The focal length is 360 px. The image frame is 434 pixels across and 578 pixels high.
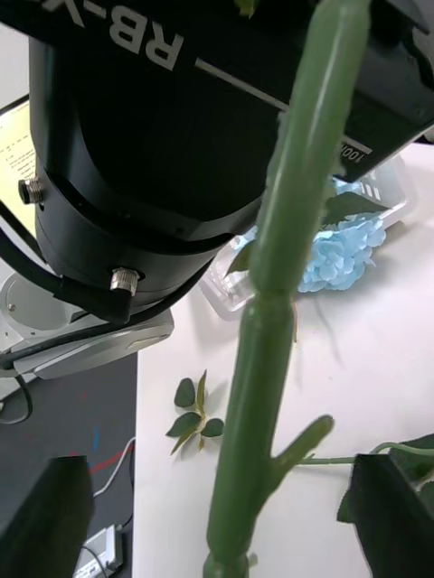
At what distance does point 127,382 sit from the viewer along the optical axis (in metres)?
2.118

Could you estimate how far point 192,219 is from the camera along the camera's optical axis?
0.372 feet

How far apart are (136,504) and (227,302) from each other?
32.2cm

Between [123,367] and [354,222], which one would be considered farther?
[123,367]

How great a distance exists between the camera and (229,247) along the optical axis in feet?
2.619

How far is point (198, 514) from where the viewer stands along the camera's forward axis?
1.286 feet

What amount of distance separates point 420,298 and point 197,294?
44.7cm

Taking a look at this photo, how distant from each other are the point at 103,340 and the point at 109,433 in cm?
186.4

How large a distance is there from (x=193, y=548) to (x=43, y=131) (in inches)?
16.25

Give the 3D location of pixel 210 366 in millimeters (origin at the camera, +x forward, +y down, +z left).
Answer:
(574, 123, 4)

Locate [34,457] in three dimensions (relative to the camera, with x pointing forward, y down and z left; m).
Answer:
(2.045, 0.974, 1.032)

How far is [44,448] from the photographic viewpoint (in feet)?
6.781

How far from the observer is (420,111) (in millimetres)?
87

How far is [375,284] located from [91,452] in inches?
69.83

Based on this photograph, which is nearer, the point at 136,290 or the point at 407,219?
the point at 136,290

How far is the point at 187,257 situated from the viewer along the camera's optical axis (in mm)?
135

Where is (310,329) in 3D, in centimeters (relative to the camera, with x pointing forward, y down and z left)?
(51.1, 5.6, -14.1)

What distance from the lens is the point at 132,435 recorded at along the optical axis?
5.744ft

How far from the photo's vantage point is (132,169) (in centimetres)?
9.8

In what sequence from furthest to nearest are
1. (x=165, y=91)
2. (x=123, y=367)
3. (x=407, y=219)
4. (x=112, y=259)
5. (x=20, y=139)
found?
(x=123, y=367)
(x=20, y=139)
(x=407, y=219)
(x=112, y=259)
(x=165, y=91)

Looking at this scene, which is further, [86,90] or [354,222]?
[354,222]

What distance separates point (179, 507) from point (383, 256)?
0.446m

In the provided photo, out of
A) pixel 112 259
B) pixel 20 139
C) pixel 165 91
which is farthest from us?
pixel 20 139
